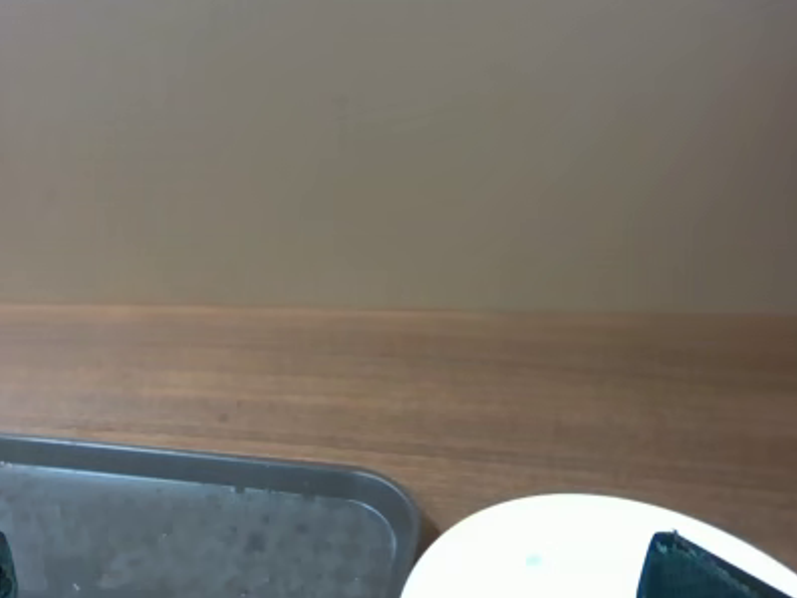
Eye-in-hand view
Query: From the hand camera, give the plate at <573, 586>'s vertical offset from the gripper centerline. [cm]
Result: Down 17.2 cm
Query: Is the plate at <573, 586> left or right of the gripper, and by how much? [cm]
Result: Right 11.6 cm
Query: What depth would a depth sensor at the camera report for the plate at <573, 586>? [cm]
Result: About 31.0 cm
